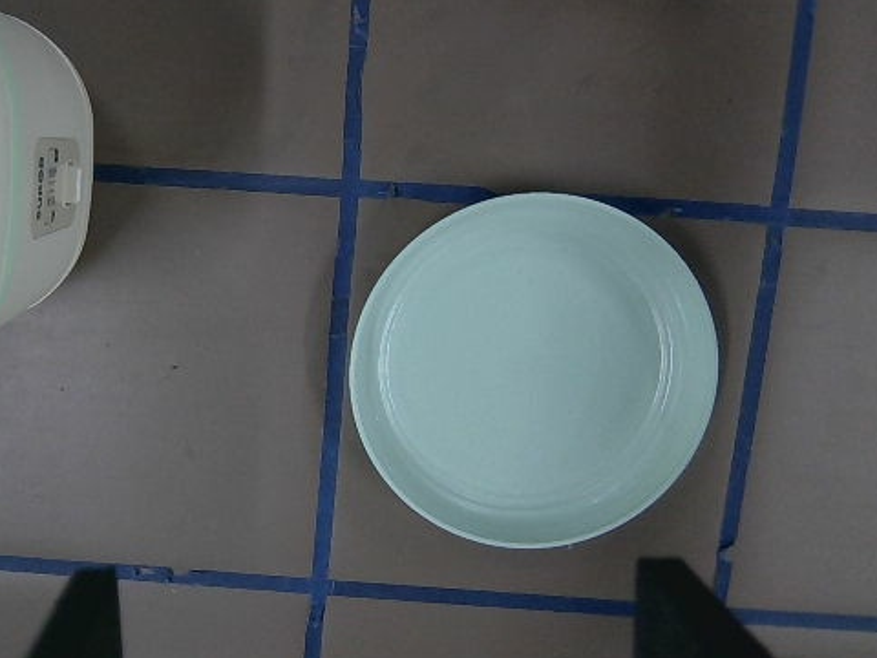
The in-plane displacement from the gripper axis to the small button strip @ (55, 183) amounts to 5 inches to the left and 3 inches up.
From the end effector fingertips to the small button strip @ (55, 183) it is 11 inches.
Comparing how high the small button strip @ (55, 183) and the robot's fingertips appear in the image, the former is higher.
